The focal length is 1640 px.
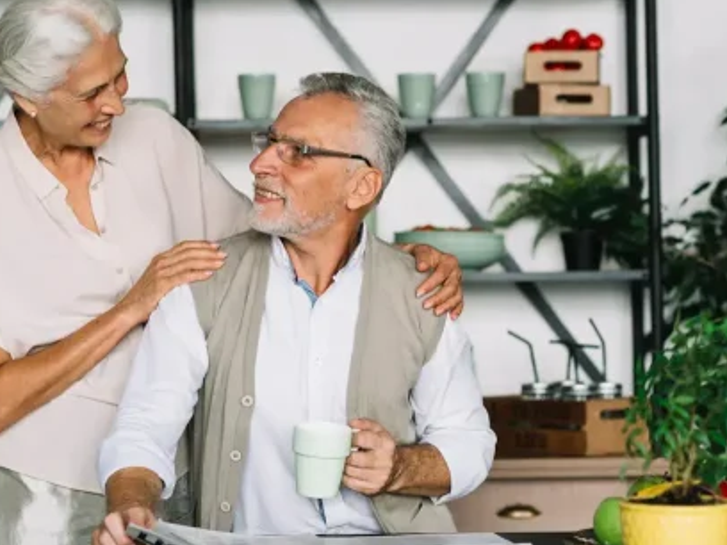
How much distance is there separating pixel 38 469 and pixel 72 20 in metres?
0.74

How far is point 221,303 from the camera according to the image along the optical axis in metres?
2.63

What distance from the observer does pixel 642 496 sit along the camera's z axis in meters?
2.01

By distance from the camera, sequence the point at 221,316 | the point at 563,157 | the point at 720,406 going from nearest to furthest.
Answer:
the point at 720,406, the point at 221,316, the point at 563,157

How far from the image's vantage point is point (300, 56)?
14.9 feet

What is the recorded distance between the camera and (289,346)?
263cm

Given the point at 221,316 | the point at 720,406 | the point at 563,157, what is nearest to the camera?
the point at 720,406

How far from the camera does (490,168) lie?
455 centimetres

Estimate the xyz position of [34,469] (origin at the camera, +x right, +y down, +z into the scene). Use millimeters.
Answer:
(-543, 325, 2711)

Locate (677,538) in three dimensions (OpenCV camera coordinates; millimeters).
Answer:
(372, 315, 1939)

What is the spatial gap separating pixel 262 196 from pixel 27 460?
1.93 feet

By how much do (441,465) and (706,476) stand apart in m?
0.57

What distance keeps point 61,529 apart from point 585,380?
2.17 meters

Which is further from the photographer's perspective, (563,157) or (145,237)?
(563,157)

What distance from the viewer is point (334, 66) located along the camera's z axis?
4.56m

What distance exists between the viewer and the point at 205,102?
455cm

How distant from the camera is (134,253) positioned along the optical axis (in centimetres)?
277

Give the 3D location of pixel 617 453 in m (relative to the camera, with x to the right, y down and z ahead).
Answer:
(0.64, 0.45, 4.12)

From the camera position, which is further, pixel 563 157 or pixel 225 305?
pixel 563 157

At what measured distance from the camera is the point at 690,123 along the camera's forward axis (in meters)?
4.61

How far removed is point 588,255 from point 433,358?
1.70 m

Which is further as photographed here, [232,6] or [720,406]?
[232,6]

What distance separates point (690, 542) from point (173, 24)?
2.64 meters
